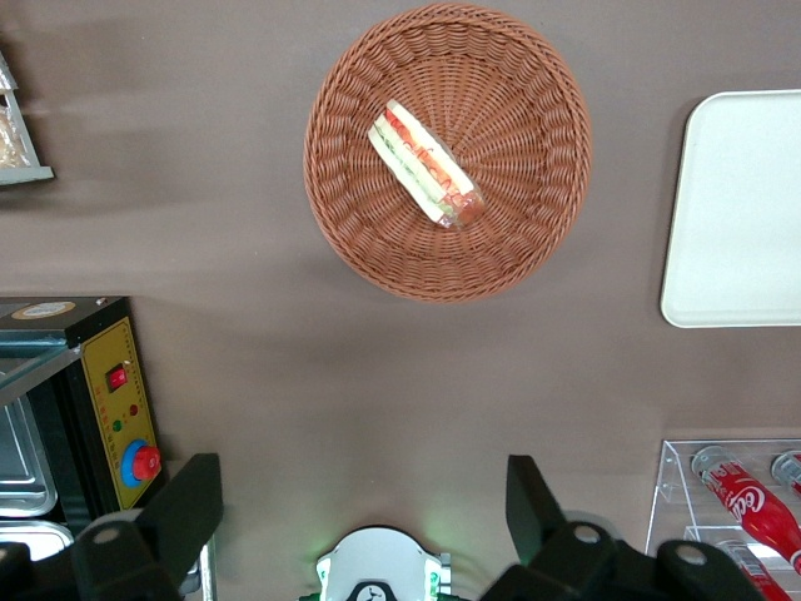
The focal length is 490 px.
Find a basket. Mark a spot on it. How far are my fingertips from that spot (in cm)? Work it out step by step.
Where the fingertips would meet: at (367, 462), depth ≈ 16.3 cm
Basket: at (525, 237), depth ≈ 54.3 cm
Ahead = object depth - fingertip depth = 54.3 - 16.3 = 38.0 cm
Right of the fingertips ≈ 14.8 cm
Down from the fingertips ≈ -13.0 cm
Straight-line distance = √(ahead² + right² + down²) = √(38.0² + 14.8² + (-13.0)²) = 42.8 cm
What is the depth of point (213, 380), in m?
0.65
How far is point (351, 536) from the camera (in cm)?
70.2
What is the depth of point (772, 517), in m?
0.55
